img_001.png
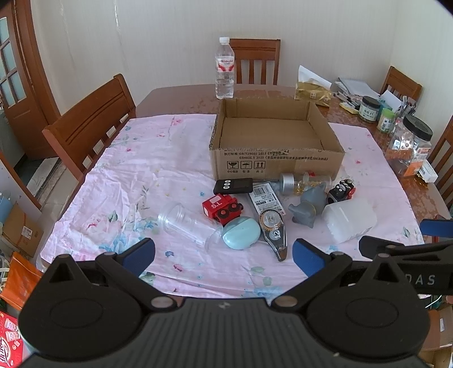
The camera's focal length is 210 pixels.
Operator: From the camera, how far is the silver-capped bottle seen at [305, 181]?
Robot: 349 millimeters
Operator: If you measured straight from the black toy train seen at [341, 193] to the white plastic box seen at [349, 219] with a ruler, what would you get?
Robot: 53 millimeters
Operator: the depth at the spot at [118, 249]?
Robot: 312 millimeters
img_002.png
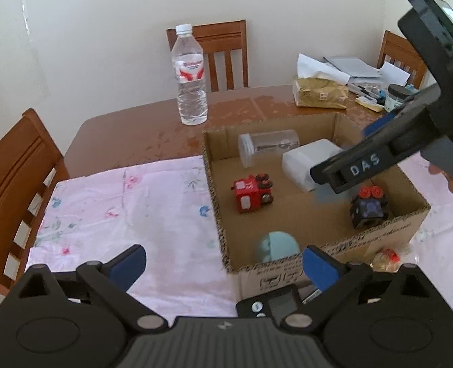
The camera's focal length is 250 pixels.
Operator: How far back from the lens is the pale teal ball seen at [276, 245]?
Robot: 267 millimeters
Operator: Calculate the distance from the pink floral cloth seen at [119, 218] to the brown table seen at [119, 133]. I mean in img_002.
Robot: 278 millimeters
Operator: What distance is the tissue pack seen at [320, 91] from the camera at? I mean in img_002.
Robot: 543 millimeters
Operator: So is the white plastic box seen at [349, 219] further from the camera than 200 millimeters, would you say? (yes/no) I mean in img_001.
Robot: Yes
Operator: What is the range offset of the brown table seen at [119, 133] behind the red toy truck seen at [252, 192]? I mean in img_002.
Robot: 243 millimeters
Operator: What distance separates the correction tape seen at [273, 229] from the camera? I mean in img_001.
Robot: 312 millimeters
